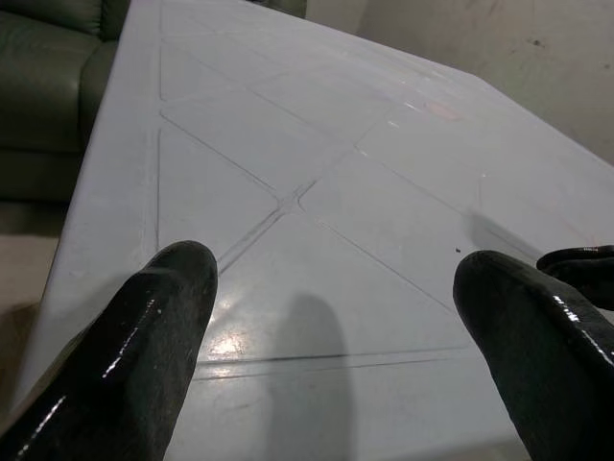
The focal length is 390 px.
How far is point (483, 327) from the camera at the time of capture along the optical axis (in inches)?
3.55

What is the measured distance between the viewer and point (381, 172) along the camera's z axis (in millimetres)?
285

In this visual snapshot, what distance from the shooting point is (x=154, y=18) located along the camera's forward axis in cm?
41.6

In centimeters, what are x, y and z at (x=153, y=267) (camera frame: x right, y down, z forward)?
(-3.4, 0.8, 8.2)

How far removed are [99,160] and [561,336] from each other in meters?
0.192

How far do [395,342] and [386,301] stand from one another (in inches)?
0.87

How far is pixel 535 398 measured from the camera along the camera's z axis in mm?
71

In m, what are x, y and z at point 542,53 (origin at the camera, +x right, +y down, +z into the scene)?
(0.582, -0.444, 0.976)

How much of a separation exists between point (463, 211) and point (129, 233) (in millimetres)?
221

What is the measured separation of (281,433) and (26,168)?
3.393 feet

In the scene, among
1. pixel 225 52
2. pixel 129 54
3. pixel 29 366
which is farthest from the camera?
pixel 225 52

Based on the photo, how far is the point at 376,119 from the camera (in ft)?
1.271

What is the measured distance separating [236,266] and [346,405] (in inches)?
2.66

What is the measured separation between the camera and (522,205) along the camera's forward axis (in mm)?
332

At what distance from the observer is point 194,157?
0.215 meters

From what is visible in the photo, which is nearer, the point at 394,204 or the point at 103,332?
the point at 103,332

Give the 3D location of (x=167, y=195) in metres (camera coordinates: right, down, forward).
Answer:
(-0.067, -0.016, 0.180)

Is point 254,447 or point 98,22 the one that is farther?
point 98,22

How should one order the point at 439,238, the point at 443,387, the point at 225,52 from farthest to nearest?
the point at 225,52, the point at 439,238, the point at 443,387

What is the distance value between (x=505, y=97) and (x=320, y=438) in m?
0.874

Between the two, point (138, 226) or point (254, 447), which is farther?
point (138, 226)

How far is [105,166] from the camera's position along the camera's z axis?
0.596 ft

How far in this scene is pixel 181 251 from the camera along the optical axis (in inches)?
3.65
